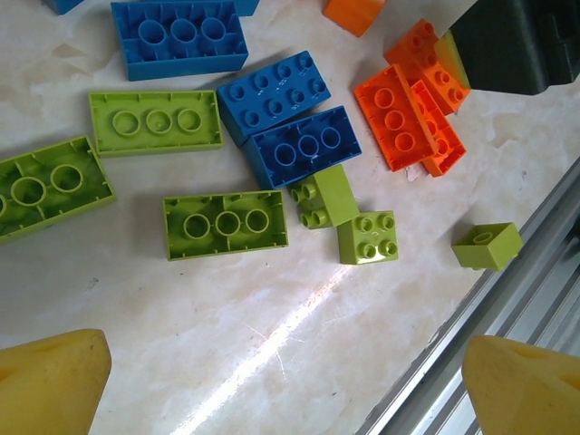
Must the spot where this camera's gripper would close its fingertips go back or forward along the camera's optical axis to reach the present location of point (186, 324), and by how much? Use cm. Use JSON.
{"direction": "forward", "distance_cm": 10.0}

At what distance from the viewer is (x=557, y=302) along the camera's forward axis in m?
0.305

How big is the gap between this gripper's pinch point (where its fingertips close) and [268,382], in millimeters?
129

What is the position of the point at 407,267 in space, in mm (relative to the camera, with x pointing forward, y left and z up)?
(250, -87, -33)

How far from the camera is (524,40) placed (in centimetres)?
16.5

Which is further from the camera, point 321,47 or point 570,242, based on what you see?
point 570,242

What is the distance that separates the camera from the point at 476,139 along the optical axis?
0.933ft

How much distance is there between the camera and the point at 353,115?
9.60 inches

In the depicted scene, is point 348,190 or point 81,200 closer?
point 81,200

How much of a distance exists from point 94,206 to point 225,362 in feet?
0.355

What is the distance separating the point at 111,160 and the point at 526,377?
19.2cm

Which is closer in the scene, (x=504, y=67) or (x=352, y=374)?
(x=504, y=67)

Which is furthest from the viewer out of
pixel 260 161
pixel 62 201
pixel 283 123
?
pixel 283 123

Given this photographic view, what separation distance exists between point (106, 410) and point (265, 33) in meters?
0.233

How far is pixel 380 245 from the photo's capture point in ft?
0.724

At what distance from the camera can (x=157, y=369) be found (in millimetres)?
187

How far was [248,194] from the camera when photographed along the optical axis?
188 millimetres

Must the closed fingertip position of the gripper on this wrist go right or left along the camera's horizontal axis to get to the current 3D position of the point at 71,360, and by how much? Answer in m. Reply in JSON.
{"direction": "left", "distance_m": 0.047}

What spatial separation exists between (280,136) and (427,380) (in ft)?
0.647

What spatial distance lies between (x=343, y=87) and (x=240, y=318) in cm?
16.6

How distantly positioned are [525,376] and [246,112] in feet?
0.539

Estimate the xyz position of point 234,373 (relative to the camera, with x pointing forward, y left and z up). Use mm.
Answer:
(201, 28, -87)

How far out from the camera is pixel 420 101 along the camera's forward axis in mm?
250

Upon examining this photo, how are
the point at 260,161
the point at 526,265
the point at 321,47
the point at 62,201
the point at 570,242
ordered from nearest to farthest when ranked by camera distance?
1. the point at 62,201
2. the point at 260,161
3. the point at 321,47
4. the point at 526,265
5. the point at 570,242

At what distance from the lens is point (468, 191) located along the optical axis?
0.908 feet

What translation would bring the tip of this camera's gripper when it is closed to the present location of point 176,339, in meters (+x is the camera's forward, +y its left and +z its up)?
(0.098, 0.059, -0.030)

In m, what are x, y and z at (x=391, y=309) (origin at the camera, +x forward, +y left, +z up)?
(0.243, -0.074, -0.061)
